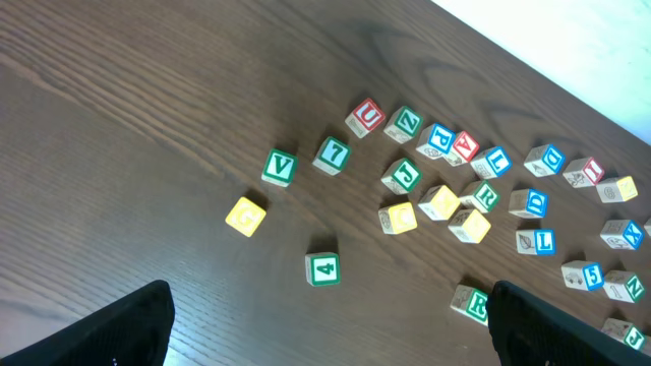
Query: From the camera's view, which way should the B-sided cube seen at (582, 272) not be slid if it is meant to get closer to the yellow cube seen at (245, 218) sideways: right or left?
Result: right
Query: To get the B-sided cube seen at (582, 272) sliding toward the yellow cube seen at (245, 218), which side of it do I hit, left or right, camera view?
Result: right
